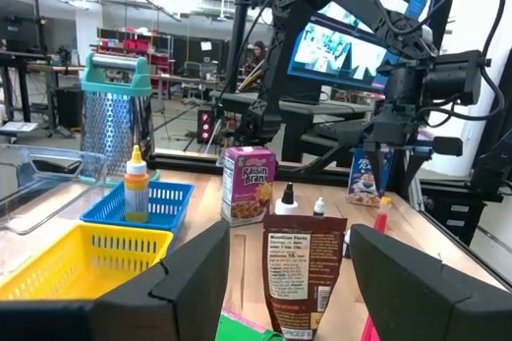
1. Which side would I find the brown packet near (302, 245) on relative to my fingers, left or right? Reply in plain English.
Right, judging by the image.
2. L/R offset to the yellow basket near (100, 255) from the tips, in cm? Reply in plain English.
Just about 19.6cm to the left.
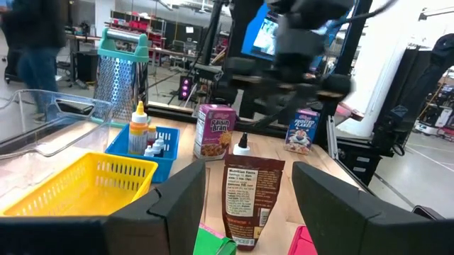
3. Which side would I find the purple Raisin Bran carton near (216, 117) on relative to my fingers, left or right? Reply in plain English.
Left, judging by the image.
4. L/R offset to the brown packet near (252, 173) from the tips, in cm? Reply in plain English.
Just about 1.9cm to the right.
